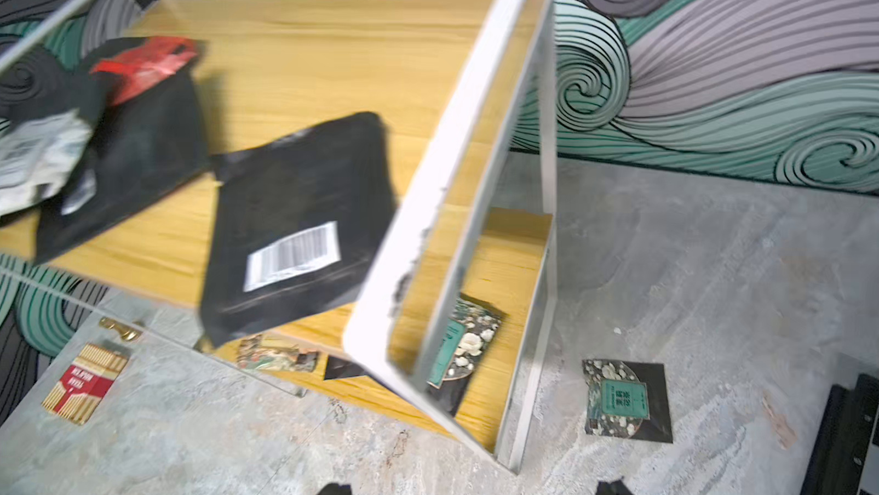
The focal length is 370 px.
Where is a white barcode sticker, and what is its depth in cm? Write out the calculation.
Pixel: (297, 255)
Opposite edges: (246, 270), (338, 241)
Size in pixels = sqrt((338 - 246)**2 + (270 - 241)**2) = 96 px
Real size ~ 3.6 cm
Distance = focal length * real size / size in pixels = 370 * 3.6 / 96 = 13.9 cm
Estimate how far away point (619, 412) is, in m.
0.393
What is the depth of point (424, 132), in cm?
14.7
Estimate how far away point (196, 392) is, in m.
0.503
